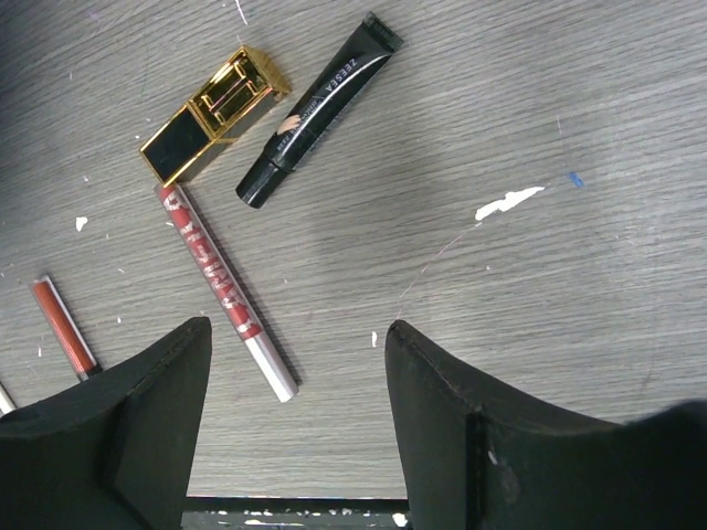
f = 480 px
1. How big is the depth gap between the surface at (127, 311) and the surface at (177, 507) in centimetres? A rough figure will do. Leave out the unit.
17
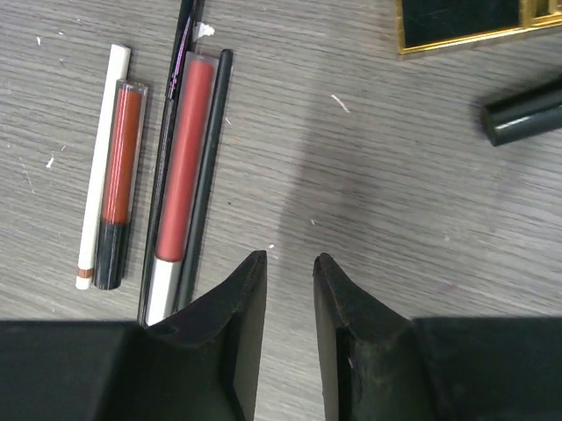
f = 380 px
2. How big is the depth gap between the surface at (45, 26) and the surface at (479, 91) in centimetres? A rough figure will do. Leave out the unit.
4
